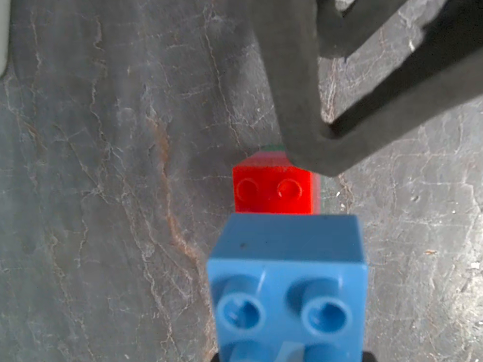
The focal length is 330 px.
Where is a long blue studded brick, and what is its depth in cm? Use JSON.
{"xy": [287, 265], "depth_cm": 6.2}
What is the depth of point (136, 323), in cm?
22.7
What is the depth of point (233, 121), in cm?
18.1
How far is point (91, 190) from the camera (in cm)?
20.7
